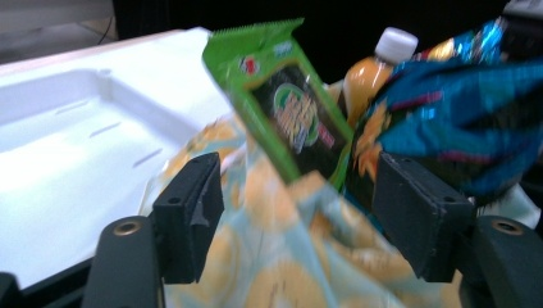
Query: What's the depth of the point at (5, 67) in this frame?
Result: I'd estimate 37.2 cm.
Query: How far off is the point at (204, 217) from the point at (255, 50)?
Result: 15.9 cm
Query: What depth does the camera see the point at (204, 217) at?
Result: The point at (204, 217) sits about 8.2 cm away.
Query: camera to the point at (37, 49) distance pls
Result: I'd say 158.1 cm.
